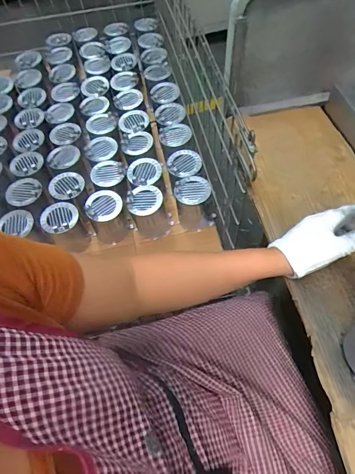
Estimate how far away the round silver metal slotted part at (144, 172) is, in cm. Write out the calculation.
Opposite edges: (126, 172), (162, 172)
True size ~ 8.9 cm
Apparent size = 162 - 126 = 36 px
Focal length ~ 330 px
Distance = focal length * true size / apparent size = 330 * 8.9 / 36 = 81.6 cm
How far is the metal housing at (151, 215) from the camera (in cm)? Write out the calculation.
Opposite edges: (141, 186), (154, 238)
True size ~ 13.9 cm
Apparent size = sqrt((154 - 141)**2 + (238 - 186)**2) = 54 px
Distance = focal length * true size / apparent size = 330 * 13.9 / 54 = 84.9 cm
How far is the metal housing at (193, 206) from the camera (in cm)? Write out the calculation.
Opposite edges: (194, 175), (194, 230)
True size ~ 13.7 cm
Apparent size = 230 - 175 = 55 px
Distance = focal length * true size / apparent size = 330 * 13.7 / 55 = 82.2 cm
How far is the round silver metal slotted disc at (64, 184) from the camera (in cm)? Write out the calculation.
Opposite edges: (48, 186), (85, 186)
True size ~ 9.0 cm
Apparent size = 85 - 48 = 37 px
Distance = focal length * true size / apparent size = 330 * 9.0 / 37 = 80.3 cm
